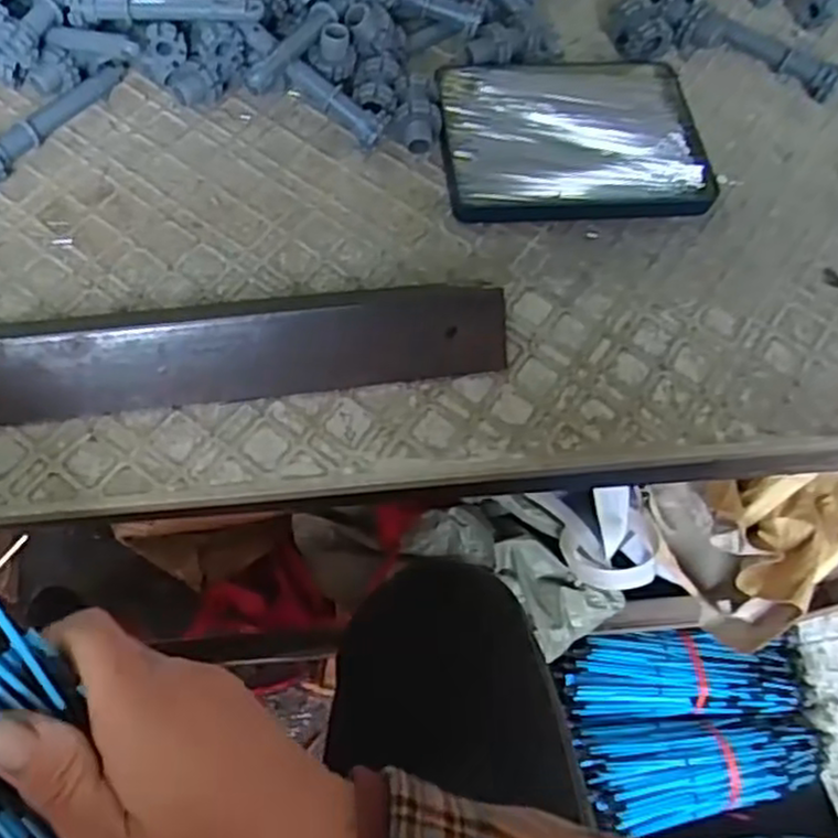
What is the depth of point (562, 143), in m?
0.385
